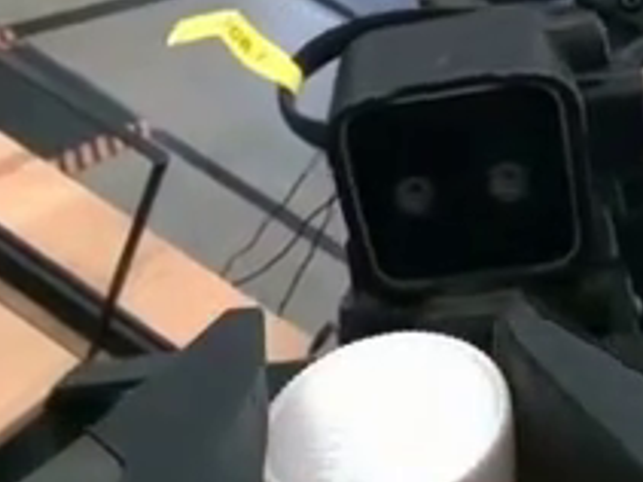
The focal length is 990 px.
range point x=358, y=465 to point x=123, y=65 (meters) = 2.85
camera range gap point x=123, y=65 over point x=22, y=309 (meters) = 2.25
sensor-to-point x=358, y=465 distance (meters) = 0.10
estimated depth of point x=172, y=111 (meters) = 2.73
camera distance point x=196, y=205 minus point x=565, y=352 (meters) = 2.32
